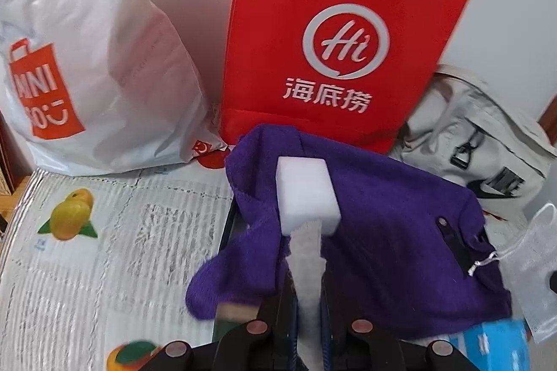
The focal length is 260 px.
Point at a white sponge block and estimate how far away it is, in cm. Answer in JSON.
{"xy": [308, 191], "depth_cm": 23.9}
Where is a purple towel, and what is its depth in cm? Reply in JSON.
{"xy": [395, 238], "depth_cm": 29.0}
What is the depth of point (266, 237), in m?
0.222
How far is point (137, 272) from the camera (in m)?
0.191
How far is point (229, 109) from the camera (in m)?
0.272
